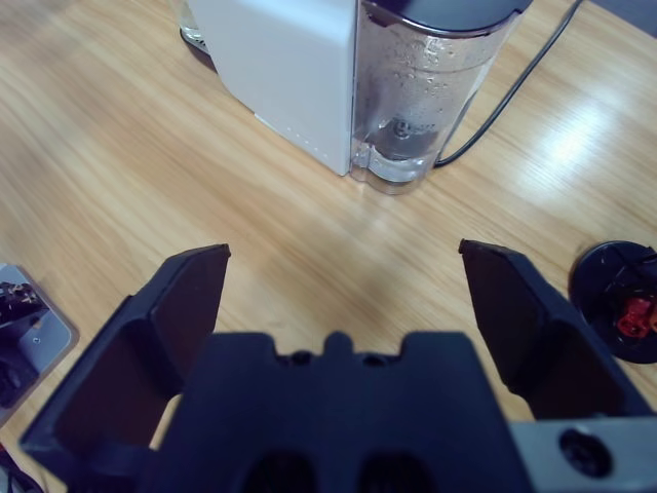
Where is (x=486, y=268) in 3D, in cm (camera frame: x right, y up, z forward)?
(5.0, -0.2, 10.2)

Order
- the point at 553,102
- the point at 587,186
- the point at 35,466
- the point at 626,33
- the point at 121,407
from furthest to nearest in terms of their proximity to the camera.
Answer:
1. the point at 626,33
2. the point at 553,102
3. the point at 587,186
4. the point at 35,466
5. the point at 121,407

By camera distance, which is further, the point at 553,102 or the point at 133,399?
the point at 553,102

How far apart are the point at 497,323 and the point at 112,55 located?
491 millimetres

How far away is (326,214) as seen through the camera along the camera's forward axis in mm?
298

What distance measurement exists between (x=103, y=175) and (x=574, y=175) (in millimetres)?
482

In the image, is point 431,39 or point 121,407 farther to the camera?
point 431,39

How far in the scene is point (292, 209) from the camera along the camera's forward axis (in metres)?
0.299

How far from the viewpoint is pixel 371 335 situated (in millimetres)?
265

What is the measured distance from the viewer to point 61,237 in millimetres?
292

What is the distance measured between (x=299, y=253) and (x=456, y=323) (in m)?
0.155

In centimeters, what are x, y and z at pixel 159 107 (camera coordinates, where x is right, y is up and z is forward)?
(-19.6, 17.0, 33.4)

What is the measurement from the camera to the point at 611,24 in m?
0.368

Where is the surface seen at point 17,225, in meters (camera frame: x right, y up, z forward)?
(-0.320, 0.036, 0.296)

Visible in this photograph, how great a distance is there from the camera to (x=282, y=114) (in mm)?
286

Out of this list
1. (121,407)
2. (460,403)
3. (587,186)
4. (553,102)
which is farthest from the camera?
(553,102)

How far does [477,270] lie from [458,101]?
13.6cm

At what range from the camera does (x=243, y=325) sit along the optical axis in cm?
26.8

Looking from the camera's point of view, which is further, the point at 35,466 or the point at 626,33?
the point at 626,33

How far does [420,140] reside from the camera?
0.744ft

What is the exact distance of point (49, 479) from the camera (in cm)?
23.2

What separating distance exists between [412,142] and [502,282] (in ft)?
0.549
